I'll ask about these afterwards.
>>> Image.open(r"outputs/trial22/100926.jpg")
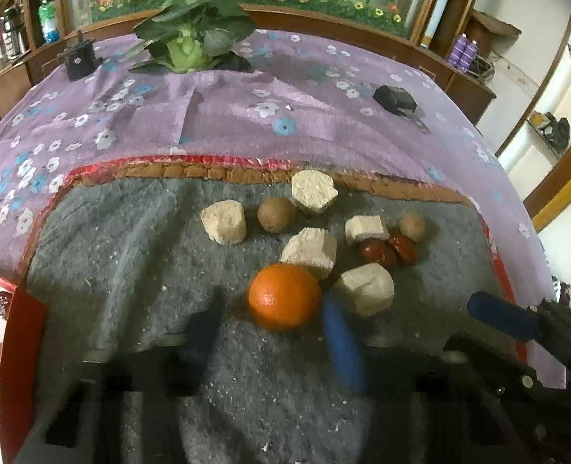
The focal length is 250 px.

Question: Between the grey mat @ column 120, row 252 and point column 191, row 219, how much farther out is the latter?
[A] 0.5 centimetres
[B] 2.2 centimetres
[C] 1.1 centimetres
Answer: [B] 2.2 centimetres

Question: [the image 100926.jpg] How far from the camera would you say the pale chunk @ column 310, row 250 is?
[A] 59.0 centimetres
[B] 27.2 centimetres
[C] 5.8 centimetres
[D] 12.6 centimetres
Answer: [D] 12.6 centimetres

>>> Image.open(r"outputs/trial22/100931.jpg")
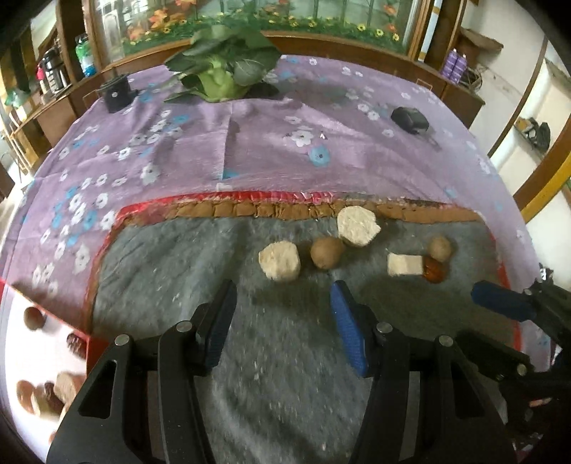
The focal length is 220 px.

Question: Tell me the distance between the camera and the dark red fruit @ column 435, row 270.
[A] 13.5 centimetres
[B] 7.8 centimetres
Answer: [A] 13.5 centimetres

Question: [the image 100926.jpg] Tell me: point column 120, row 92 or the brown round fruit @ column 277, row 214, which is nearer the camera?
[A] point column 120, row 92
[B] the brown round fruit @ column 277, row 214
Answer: [B] the brown round fruit @ column 277, row 214

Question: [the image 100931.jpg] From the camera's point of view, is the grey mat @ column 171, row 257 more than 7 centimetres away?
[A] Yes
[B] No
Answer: [A] Yes

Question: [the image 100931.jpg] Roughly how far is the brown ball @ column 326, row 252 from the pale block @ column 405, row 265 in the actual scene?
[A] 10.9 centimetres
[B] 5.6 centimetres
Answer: [B] 5.6 centimetres

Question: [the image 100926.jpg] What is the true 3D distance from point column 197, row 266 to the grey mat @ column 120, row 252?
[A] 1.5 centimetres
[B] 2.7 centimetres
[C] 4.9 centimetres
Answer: [C] 4.9 centimetres

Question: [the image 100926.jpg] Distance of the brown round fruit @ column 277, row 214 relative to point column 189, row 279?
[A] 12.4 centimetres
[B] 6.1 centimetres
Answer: [B] 6.1 centimetres

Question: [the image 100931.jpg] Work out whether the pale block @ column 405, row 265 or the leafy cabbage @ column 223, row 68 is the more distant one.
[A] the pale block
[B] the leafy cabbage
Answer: [B] the leafy cabbage

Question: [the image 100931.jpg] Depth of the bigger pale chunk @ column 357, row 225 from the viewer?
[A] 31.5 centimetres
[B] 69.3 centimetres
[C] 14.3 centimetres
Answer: [C] 14.3 centimetres

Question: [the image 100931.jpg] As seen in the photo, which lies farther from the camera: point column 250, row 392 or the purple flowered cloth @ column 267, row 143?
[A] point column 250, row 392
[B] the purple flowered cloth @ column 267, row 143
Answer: [B] the purple flowered cloth @ column 267, row 143

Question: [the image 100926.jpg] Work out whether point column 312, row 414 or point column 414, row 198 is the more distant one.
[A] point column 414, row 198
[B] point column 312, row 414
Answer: [A] point column 414, row 198

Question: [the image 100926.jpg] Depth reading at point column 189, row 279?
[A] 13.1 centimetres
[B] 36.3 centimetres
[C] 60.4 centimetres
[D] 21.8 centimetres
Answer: [A] 13.1 centimetres

